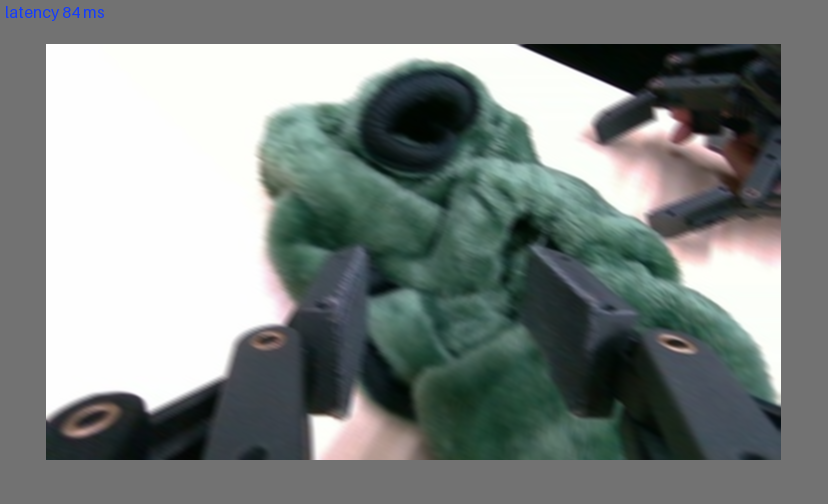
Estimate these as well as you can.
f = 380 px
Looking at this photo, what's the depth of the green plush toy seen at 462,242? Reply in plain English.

Looking through the camera, the green plush toy seen at 462,242 is about 14.4 cm away.

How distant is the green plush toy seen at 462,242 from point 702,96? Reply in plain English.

The vector from point 702,96 to the green plush toy seen at 462,242 has a length of 21.9 cm.

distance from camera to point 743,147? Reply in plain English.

Judging by eye, point 743,147 is 23.1 cm from the camera.

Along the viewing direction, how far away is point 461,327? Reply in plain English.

Looking through the camera, point 461,327 is about 14.7 cm away.

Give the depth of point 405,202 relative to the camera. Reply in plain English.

The photo places point 405,202 at a depth of 15.2 cm.

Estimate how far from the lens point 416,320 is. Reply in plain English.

From where the picture was taken, point 416,320 is about 14.3 cm away.

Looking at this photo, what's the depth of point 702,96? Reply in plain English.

Point 702,96 sits 24.3 cm from the camera.

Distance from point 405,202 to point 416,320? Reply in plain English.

Measured point to point, point 416,320 and point 405,202 are 4.7 cm apart.

